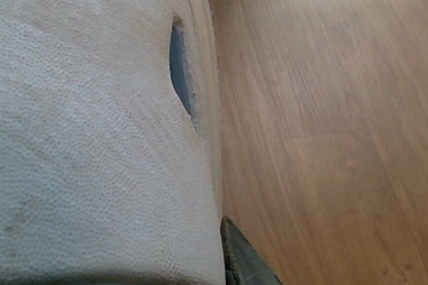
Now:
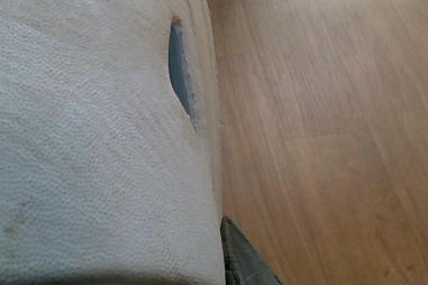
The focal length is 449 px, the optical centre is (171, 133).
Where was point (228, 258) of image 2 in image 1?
on the gripper
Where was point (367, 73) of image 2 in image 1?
[366, 73]
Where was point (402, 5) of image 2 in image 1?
[401, 4]
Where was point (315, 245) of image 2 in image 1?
[313, 244]
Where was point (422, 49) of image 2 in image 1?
[421, 49]
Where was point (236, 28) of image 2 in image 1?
[235, 28]
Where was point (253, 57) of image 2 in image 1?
[252, 57]
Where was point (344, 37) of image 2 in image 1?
[342, 37]
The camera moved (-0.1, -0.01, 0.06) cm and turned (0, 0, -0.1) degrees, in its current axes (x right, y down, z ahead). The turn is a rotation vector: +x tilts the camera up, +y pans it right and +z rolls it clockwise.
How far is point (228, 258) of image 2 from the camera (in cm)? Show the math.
Match in image 1: it moves with the camera, so can't triangulate
Estimated depth ≈ 7.7 cm
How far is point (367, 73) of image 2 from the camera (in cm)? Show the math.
Match in image 1: (366, 73)
Lens distortion: small
With the camera's turn undone = (366, 73) rotated by (0, 0, 0.1) degrees = (366, 73)
Parallax in x = 366 − 367 = -1 px, too small to triangulate
Estimated depth ≈ 59.9 cm
